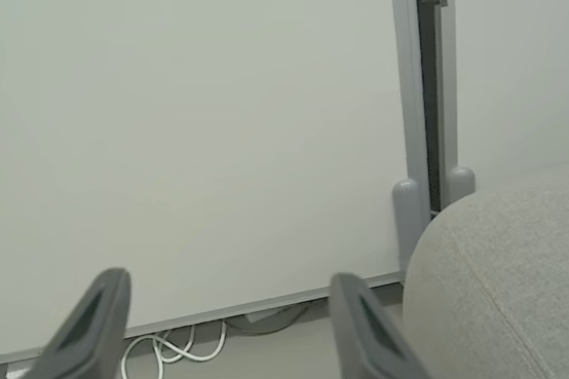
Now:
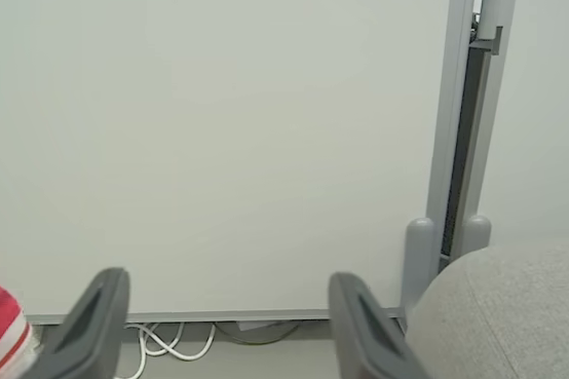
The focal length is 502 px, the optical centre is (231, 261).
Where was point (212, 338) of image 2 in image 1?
[224, 335]
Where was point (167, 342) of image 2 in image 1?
[181, 347]
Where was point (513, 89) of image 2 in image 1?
[468, 36]
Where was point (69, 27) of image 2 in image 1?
[24, 60]
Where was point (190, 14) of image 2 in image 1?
[138, 25]
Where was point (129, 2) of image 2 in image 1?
[77, 24]
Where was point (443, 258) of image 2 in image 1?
[432, 214]
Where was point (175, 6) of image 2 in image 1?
[122, 20]
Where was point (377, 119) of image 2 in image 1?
[340, 91]
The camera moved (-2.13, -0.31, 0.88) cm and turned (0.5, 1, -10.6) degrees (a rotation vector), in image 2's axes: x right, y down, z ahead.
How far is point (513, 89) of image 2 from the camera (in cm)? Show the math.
Match in image 1: (468, 36)
Lens distortion: small
With the camera's turn undone = (468, 36) rotated by (-0.5, -1, 10.6) degrees = (493, 89)
Disparity in x = 493 - 513 = -20 px
Pixels from centre = 493 - 231 = 262 px
Depth = (focal length · move right - pixels from centre · move ahead) / disparity = (502 · (-2.13) - 262 · 0.88) / (-20) = (-1069.26 - 230.56) / (-20) = -1299.82 / (-20) = 65.0 cm
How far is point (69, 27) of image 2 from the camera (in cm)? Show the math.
Match in image 1: (24, 60)
Lens distortion: small
With the camera's turn undone = (24, 60) rotated by (-0.5, -1, 10.6) degrees = (55, 28)
Disparity in x = 55 - 69 = -14 px
Pixels from centre = 55 - 231 = -176 px
Depth = (focal length · move right - pixels from centre · move ahead) / disparity = (502 · (-2.13) - (-176) · 0.88) / (-14) = (-1069.26 - (-154.88)) / (-14) = -914.38 / (-14) = 65.3 cm
